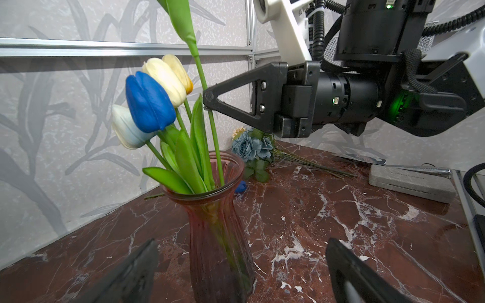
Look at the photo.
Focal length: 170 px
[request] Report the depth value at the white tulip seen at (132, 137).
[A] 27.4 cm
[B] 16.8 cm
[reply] B
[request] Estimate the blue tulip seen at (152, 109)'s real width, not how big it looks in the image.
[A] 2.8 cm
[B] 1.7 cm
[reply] A
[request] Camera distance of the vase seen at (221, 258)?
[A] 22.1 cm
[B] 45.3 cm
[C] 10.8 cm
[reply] A
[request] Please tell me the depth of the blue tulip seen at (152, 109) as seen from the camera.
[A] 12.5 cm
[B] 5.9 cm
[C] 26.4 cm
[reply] A
